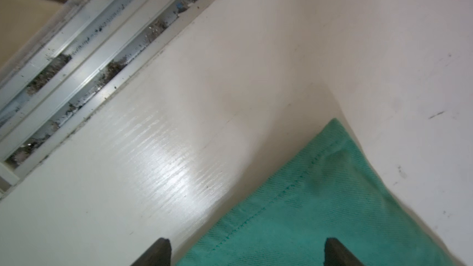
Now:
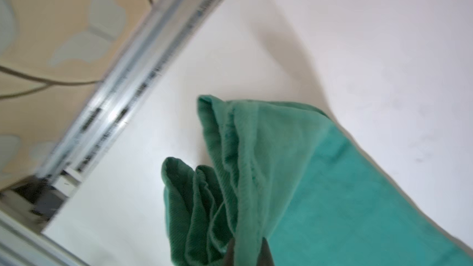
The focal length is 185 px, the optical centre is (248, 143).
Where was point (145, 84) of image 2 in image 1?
[165, 22]
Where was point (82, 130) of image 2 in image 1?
[31, 89]
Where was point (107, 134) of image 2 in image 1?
[77, 104]
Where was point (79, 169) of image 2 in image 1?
[11, 160]
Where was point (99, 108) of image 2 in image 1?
[68, 54]
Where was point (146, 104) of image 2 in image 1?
[165, 59]
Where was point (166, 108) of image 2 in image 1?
[206, 74]
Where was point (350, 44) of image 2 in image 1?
out of view
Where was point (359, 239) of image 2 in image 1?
out of view
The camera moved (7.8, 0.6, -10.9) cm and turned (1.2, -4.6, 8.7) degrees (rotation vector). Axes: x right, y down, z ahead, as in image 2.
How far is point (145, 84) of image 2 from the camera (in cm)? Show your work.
Same point in image 1: (165, 22)
Lens distortion: small, but non-square pixels can throw off triangulation
Depth ≈ 24.2 cm
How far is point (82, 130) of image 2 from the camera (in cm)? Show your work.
Same point in image 1: (31, 89)
Lens distortion: small
Corrected for the turn = (31, 89) rotated by (-1.2, 4.6, -8.7) degrees = (59, 127)
Parallax in x = 59 - 82 = -23 px
Pixels from centre = 59 - 248 = -189 px
Depth = (focal length · move right - pixels from centre · move ahead) / parallax = (185 · 7.8 - (-189) · (-10.9)) / (-23) = (1443 - 2060.1) / (-23) = -617.1 / (-23) = 26.8 cm
